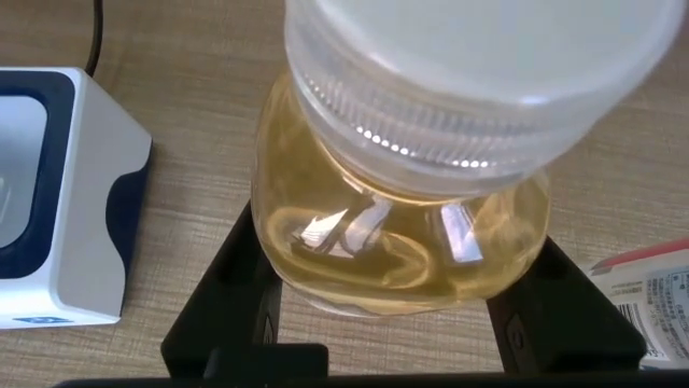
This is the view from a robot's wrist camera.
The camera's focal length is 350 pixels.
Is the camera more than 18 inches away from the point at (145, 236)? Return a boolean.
false

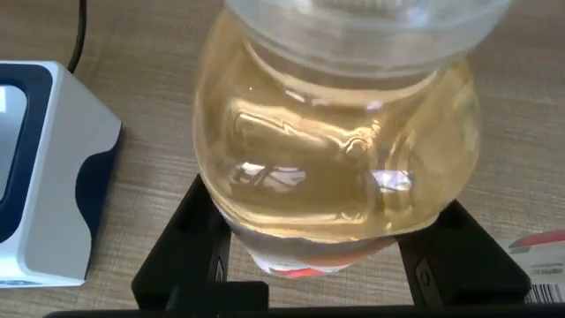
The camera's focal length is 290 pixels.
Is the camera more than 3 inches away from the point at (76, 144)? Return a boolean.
true

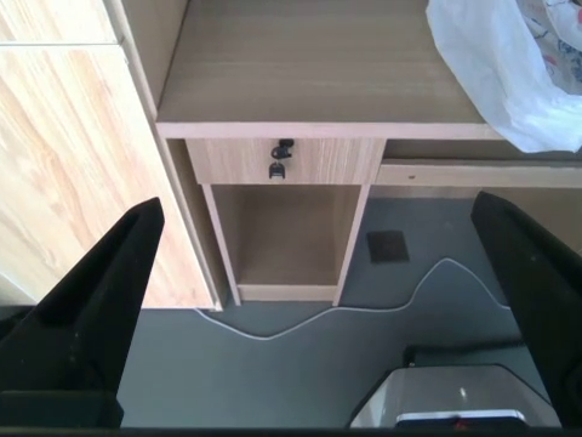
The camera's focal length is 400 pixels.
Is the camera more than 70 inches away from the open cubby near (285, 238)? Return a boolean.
false

